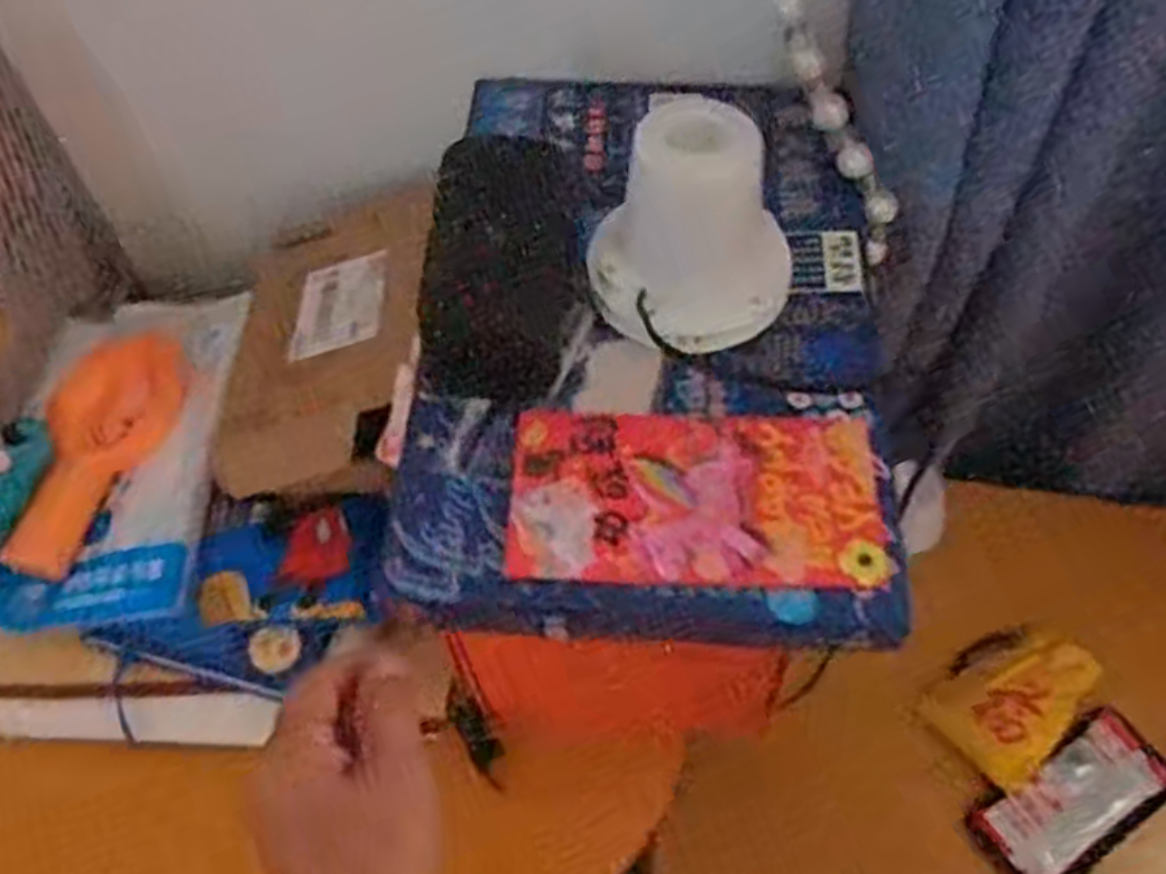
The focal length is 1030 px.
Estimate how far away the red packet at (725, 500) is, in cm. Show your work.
Opposite edges: (509, 500), (885, 507)
Real size ≈ 17.4 cm
Size in the image = √((885 − 509)² + (507 − 500)²) = 376 px
Distance = focal length × real size / size in the image = 1030 × 17.4 / 376 = 47.7 cm
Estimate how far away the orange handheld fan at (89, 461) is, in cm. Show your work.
Opposite edges: (167, 334), (0, 562)
Real size ≈ 16.9 cm
Size in the image = √((167 − 0)² + (562 − 334)²) = 283 px
Distance = focal length × real size / size in the image = 1030 × 16.9 / 283 = 61.5 cm
